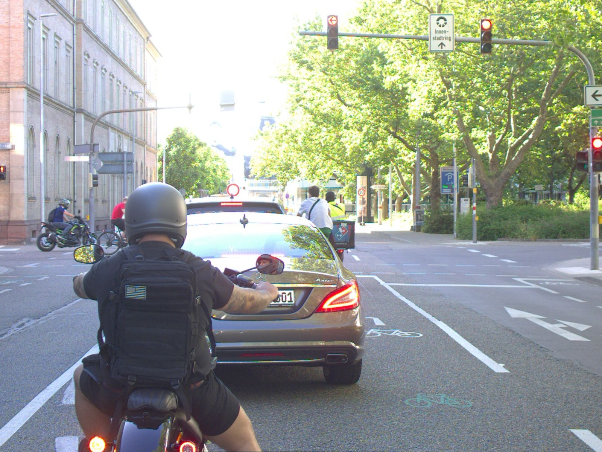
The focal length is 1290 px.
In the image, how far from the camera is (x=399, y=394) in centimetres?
1035

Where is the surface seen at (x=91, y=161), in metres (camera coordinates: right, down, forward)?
(-9.86, -2.99, 60.56)

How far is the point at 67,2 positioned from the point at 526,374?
45.9 meters

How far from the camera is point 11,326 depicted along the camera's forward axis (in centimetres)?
1650

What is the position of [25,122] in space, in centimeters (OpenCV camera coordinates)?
(-1033, -382, 4811)

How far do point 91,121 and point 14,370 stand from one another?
49332 millimetres

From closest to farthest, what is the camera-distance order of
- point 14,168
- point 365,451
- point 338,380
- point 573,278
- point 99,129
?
point 365,451 → point 338,380 → point 573,278 → point 14,168 → point 99,129

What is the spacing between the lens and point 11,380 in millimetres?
11399

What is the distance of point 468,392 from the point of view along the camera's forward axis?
417 inches

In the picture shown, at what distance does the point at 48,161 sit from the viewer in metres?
50.9

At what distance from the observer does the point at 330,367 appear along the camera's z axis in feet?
33.8

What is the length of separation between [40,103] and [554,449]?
4303 centimetres

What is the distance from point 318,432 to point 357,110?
6749 cm

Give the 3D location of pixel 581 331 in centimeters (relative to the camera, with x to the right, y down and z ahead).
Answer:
(348, 130, 1602)

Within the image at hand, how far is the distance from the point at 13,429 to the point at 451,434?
297cm

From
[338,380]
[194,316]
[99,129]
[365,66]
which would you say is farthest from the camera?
[365,66]

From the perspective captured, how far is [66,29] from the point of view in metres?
55.0

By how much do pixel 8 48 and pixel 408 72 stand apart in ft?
65.3

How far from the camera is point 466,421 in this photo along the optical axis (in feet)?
30.2

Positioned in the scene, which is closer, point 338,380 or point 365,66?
point 338,380

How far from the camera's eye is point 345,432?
8.63m

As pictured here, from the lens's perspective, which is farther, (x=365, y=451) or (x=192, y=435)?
(x=365, y=451)

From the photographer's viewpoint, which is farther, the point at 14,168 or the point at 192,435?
the point at 14,168
